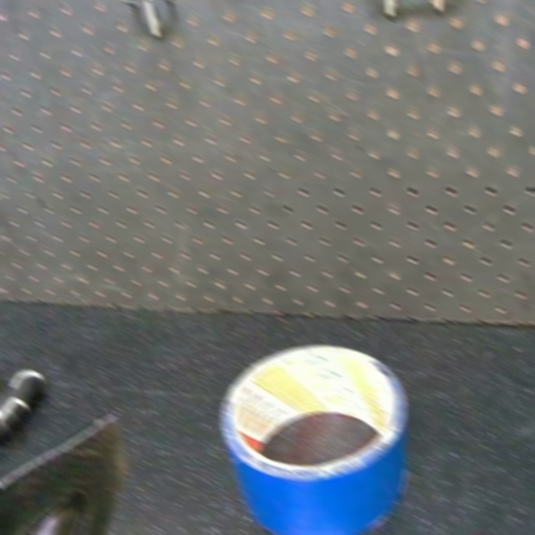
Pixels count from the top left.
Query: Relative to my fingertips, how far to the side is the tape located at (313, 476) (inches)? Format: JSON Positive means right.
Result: {"right_in": -0.5}
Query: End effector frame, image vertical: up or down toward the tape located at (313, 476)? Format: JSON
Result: {"answer": "down"}
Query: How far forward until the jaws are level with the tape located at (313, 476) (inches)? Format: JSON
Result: {"answer_in": 2.6}
